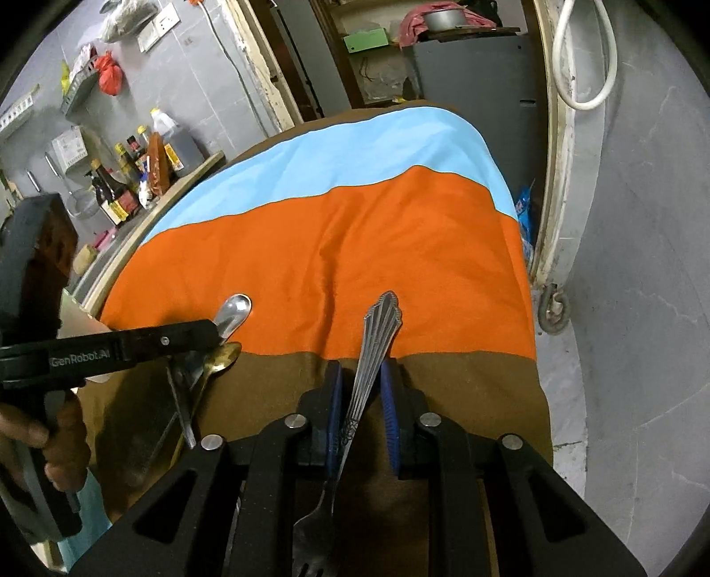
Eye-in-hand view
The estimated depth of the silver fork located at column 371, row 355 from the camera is 0.118 metres.
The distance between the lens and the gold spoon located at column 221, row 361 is 0.150 metres.
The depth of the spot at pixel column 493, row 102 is 0.694 metres.
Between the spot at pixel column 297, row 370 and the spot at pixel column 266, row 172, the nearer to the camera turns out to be the spot at pixel column 297, row 370.
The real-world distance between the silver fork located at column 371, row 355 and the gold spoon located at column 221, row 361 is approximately 0.096 metres.
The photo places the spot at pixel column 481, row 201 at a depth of 0.186 metres.
